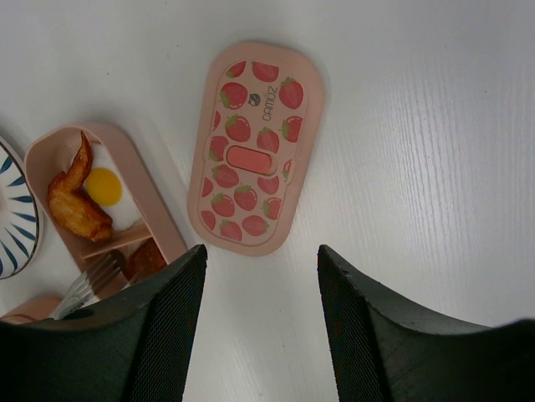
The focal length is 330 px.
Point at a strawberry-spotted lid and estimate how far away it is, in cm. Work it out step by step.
Position in the image: (262, 104)
Edge pixels: (226, 247), (276, 47)
Span in the image = sqrt((276 - 226)^2 + (247 - 47)^2) = 206 px
True span ≈ 18.5 cm
Depth = focal length * true span / span in the image = 330 * 18.5 / 206 = 29.6 cm
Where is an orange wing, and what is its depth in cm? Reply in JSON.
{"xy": [73, 209], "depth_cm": 32.0}
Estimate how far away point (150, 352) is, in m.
0.08
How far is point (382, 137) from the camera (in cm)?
27.0
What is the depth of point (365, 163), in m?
0.28
